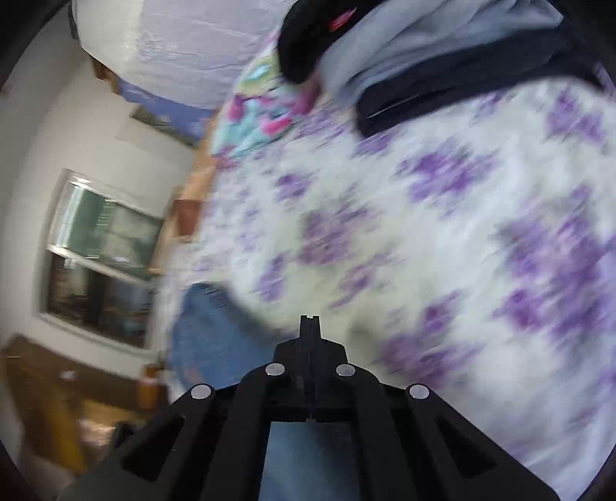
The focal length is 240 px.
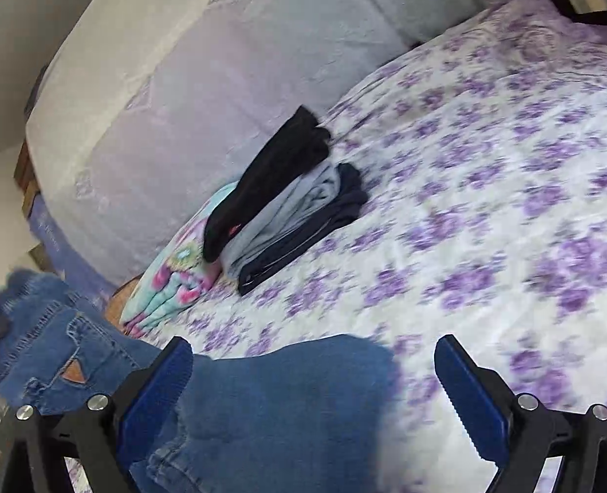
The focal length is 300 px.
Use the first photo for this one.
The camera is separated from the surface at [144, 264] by 1.58m.
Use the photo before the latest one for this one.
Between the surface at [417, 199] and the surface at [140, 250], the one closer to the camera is the surface at [417, 199].
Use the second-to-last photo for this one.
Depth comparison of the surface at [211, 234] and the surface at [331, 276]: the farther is the surface at [211, 234].
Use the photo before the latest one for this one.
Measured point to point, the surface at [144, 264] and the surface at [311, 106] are 1.89m apart.
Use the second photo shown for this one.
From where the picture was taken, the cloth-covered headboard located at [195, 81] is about 0.79m away.
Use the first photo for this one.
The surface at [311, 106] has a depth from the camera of 0.25m.
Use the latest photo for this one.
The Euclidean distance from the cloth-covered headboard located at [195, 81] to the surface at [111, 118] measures 0.38m.
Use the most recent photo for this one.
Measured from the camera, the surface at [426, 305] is 0.21m away.
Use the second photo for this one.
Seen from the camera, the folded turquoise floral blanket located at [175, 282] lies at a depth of 0.62m.
